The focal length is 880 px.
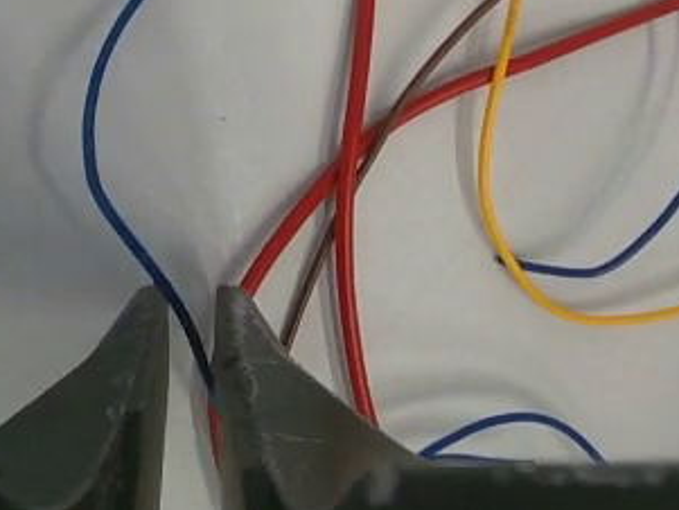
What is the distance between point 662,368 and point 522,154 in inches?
2.46

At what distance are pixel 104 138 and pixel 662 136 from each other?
117 millimetres

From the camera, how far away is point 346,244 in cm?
16.2

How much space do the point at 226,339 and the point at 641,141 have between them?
0.363 ft

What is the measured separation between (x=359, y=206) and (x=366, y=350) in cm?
2.8

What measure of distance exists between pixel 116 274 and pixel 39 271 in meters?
0.01

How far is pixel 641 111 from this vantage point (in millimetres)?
191

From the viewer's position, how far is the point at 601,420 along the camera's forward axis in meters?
0.20

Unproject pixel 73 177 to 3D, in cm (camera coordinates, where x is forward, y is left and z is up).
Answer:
(14.2, 4.4, 1.3)

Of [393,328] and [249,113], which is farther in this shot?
[393,328]

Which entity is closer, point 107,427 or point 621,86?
point 107,427

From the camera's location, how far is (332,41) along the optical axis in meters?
0.16

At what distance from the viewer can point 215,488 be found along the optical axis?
0.17 metres

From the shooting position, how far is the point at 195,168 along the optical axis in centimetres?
15.1

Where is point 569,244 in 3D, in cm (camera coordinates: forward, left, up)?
(19.0, -4.6, 0.2)

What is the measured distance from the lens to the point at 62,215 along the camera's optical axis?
14.2 cm

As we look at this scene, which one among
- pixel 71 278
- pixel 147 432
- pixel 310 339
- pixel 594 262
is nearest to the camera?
pixel 147 432

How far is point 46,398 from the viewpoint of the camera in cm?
9.5

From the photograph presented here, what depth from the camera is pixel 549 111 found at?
0.18m

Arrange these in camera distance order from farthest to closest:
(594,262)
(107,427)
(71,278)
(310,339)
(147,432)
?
(594,262) > (310,339) > (71,278) > (147,432) > (107,427)

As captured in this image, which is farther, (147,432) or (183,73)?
(183,73)

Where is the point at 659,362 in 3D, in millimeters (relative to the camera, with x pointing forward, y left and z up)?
(207, -69, -23)

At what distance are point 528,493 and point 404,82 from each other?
0.14m
